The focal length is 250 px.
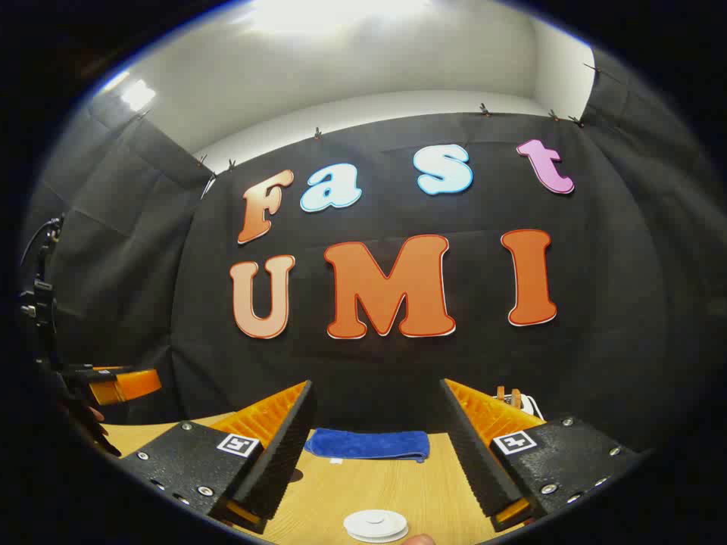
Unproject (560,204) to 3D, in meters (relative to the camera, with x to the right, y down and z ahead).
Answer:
(0.633, -0.258, 0.557)

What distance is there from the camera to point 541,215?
57.1 cm

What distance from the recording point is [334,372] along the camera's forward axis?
619 millimetres

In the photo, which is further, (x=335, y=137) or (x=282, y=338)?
(x=335, y=137)

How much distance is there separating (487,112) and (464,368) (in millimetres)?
1258

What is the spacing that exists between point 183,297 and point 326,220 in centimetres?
71.9

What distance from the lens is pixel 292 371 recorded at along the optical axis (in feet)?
2.12

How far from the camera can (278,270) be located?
2.453ft

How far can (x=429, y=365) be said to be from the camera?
56.6cm

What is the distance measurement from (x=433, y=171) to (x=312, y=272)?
559 mm

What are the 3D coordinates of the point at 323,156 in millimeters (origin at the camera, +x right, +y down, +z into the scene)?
(-177, -573, 926)

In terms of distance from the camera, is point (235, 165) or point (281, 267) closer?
point (281, 267)

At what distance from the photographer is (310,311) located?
0.68 m

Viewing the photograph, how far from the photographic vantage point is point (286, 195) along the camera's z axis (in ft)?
2.89

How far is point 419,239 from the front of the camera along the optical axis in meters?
0.66

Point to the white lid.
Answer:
(375, 524)

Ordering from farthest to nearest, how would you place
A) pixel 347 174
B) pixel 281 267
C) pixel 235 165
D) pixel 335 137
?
1. pixel 235 165
2. pixel 335 137
3. pixel 347 174
4. pixel 281 267

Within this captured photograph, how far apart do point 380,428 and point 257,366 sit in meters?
0.44
